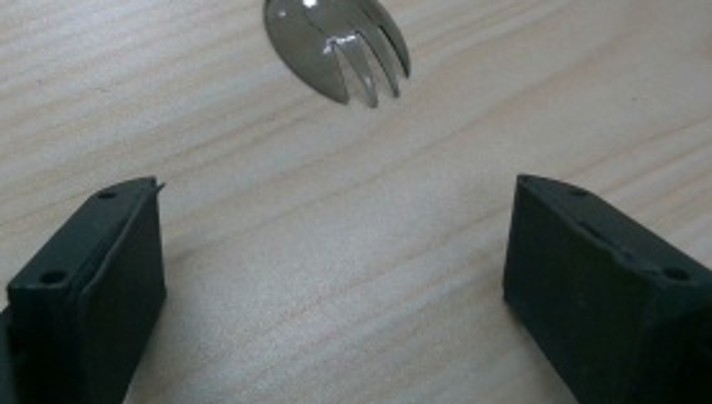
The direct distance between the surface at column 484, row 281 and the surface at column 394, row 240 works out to 1.9cm.
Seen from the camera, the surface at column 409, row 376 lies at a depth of 10.3cm.
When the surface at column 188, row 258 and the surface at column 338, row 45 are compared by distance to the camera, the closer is the surface at column 188, row 258.
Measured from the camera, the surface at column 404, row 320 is 10.8cm away.
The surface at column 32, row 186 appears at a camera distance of 11.1cm.
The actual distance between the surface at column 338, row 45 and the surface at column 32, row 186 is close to 7.7cm.
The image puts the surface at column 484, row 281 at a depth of 11.3cm.
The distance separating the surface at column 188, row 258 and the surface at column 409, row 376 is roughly 4.7cm.
